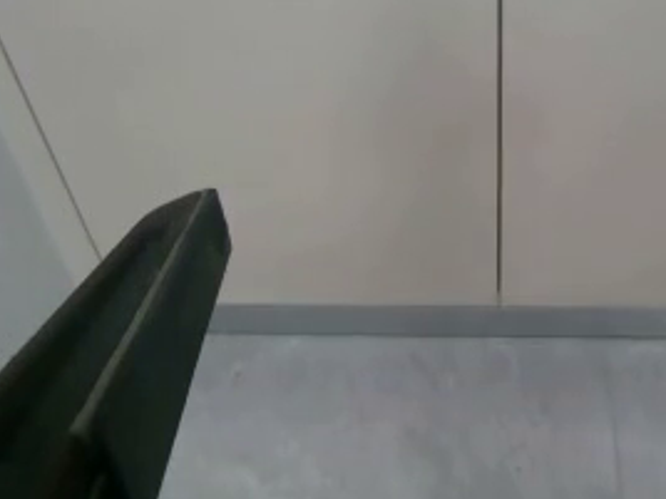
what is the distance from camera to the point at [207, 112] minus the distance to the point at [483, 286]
-11.6 cm.
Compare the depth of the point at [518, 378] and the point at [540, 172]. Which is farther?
The point at [518, 378] is the more distant one.
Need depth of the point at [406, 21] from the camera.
About 64.2 cm.
